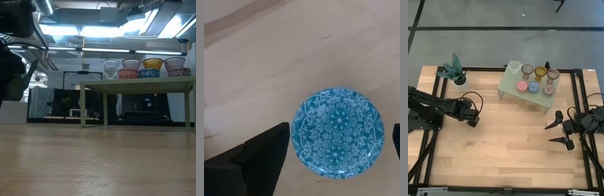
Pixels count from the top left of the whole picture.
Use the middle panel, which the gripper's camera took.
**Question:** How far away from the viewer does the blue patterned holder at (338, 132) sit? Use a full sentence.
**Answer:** From where the picture was taken, the blue patterned holder at (338, 132) is about 11.4 cm away.

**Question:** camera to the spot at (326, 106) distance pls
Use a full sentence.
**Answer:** The distance between the lens and the spot at (326, 106) is 11.4 cm.

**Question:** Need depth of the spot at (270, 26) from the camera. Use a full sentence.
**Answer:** The spot at (270, 26) appears at a camera distance of 15.3 cm.

